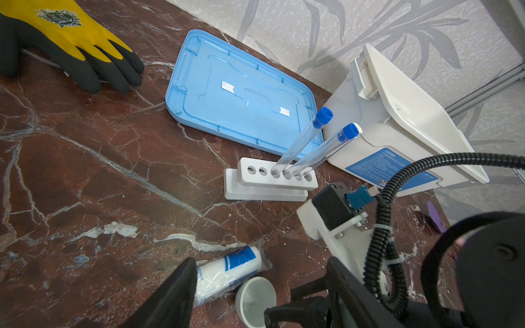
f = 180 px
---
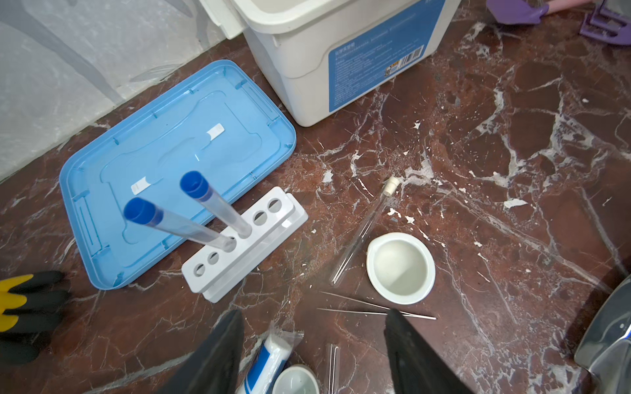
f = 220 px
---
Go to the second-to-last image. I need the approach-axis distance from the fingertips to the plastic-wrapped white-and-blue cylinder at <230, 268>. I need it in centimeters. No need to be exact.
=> 8 centimetres
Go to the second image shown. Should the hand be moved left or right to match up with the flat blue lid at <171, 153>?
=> left
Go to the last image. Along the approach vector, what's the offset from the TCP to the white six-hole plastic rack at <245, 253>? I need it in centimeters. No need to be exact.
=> 14 centimetres
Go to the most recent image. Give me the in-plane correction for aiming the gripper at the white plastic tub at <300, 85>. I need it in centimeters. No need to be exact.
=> left by 1 centimetre / up by 8 centimetres
